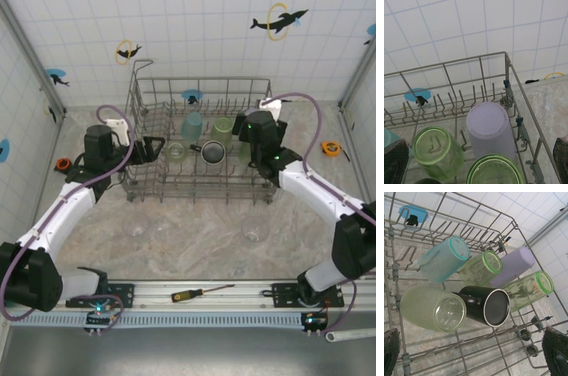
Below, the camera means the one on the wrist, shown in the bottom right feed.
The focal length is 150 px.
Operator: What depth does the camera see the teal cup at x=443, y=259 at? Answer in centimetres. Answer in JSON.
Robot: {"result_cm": 29.6}
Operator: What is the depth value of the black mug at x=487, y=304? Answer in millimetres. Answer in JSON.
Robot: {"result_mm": 293}
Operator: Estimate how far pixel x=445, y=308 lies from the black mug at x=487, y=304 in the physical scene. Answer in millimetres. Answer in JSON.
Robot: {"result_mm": 103}
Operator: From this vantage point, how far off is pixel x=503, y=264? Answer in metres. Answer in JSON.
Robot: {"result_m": 0.421}
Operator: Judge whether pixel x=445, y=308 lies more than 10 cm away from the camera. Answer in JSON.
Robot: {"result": true}
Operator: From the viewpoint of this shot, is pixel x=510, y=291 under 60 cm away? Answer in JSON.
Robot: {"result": true}
